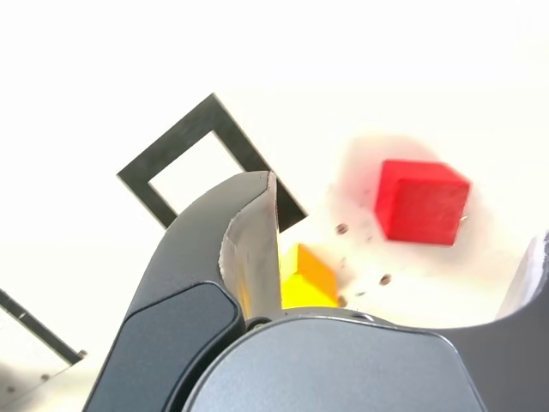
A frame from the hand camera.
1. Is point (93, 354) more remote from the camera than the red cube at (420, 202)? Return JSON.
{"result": true}
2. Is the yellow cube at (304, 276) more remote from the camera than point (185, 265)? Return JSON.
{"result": true}
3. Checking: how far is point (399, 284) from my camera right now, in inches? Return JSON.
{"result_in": 10.1}
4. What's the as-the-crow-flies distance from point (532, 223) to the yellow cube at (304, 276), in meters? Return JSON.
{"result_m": 0.161}
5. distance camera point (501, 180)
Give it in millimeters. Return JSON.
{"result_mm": 218}
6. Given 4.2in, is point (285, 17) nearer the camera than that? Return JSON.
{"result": false}
